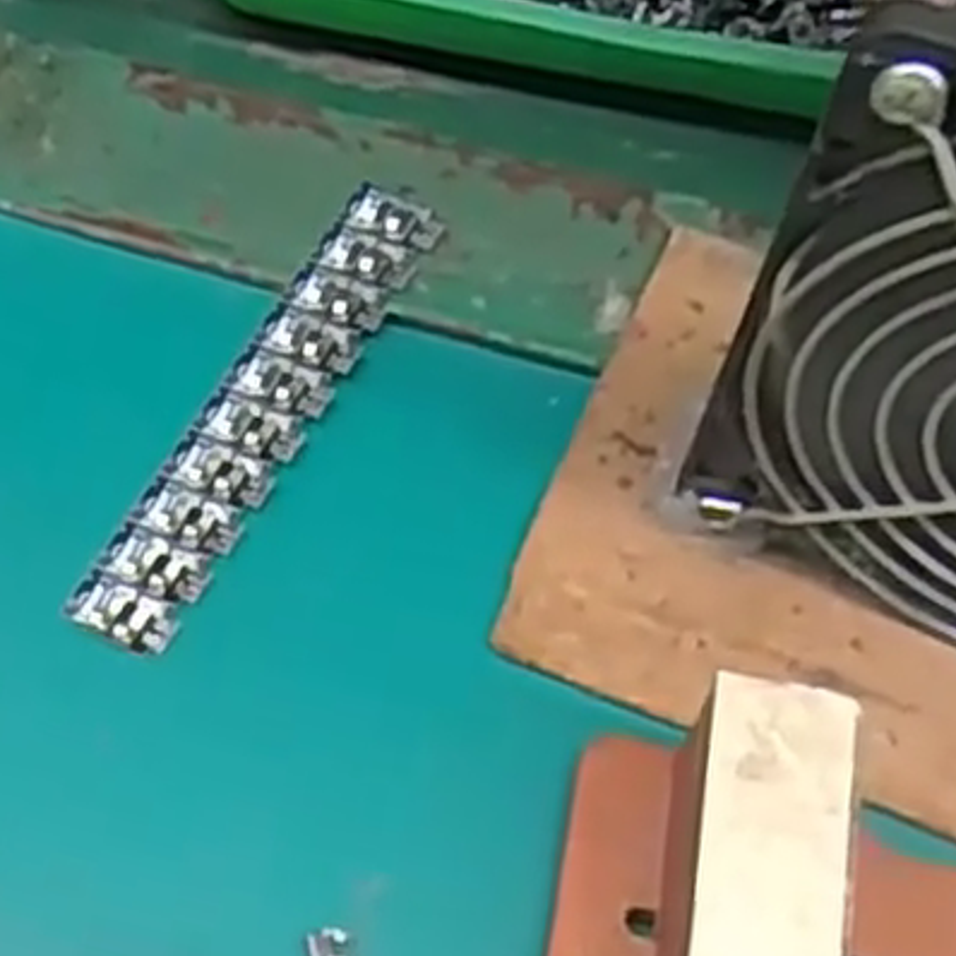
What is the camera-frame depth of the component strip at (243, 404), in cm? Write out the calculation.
Opposite edges: (406, 202), (107, 640)
Actual size parallel to the image plane ≈ 9.9 cm
Size in the image = √((406 − 107)² + (640 − 202)²) = 530 px
Focal length ≈ 1620 px
Depth = focal length × actual size / size in the image = 1620 × 9.9 / 530 = 30.3 cm
